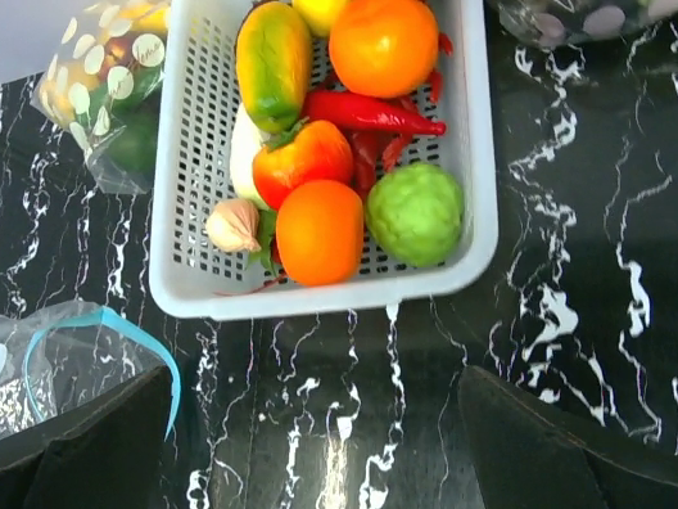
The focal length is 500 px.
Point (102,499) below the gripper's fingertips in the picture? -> Yes.
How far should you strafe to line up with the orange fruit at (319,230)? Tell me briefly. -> Roughly 0.2 cm right for the orange fruit at (319,230).
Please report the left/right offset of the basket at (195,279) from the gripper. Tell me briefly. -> Maybe 10.1 cm left.
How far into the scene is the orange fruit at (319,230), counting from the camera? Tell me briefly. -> The camera is 33.6 cm from the orange fruit at (319,230).
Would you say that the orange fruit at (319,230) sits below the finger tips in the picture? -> No.
